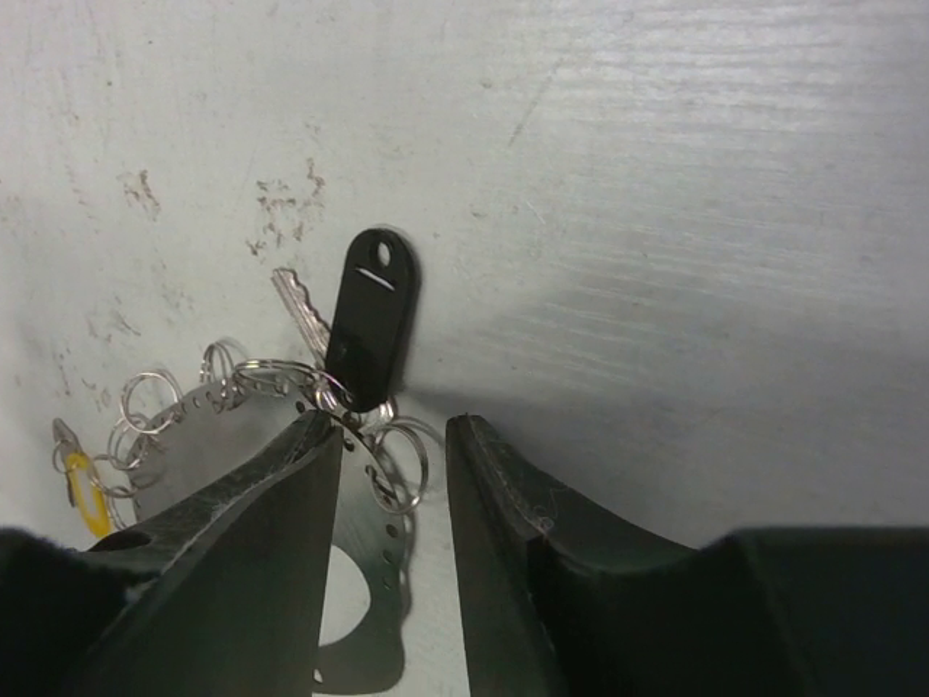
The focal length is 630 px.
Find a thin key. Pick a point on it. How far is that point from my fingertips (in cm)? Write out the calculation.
Where the fingertips would meet: at (392, 424), depth: about 14.9 cm
Thin key: at (312, 327), depth: about 17.6 cm
Ahead = object depth - fingertip depth = 17.6 - 14.9 = 2.7 cm
Right of the fingertips: about -2.3 cm
Down from the fingertips: about -2.4 cm
Distance = sqrt(ahead^2 + right^2 + down^2) = sqrt(2.7^2 + (-2.3)^2 + (-2.4)^2) = 4.3 cm
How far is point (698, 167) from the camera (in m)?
0.105
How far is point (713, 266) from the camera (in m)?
0.108
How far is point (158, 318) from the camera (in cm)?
22.7
